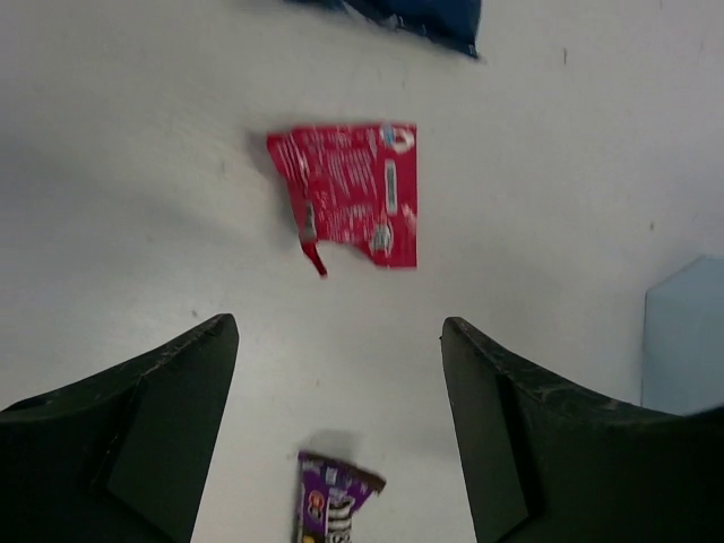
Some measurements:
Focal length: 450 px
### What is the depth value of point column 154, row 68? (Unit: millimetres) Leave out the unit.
209

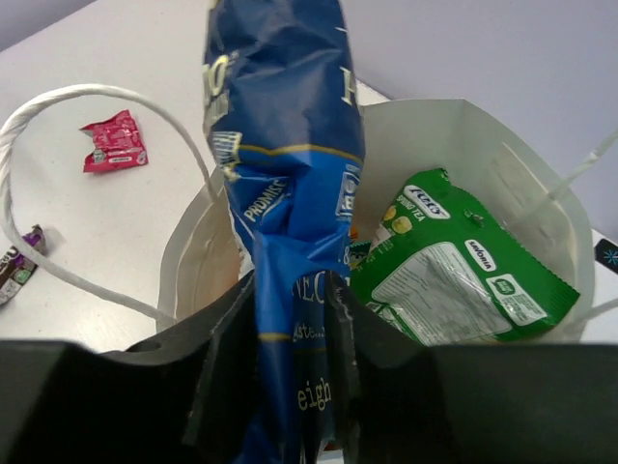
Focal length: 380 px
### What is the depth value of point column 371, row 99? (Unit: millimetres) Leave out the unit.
590

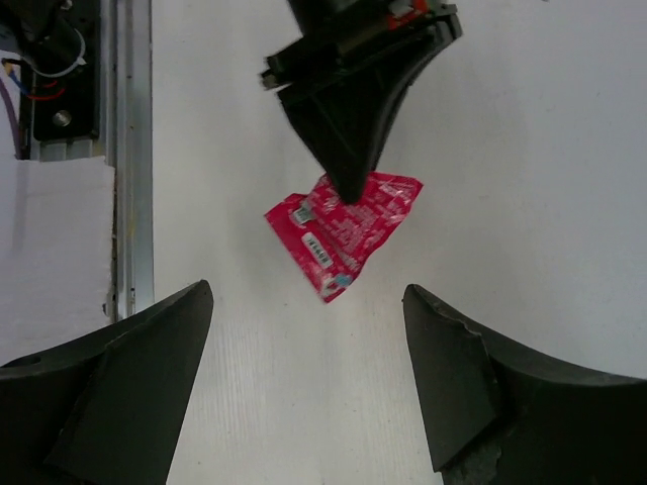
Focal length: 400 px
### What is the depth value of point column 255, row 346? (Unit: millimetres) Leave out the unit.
390

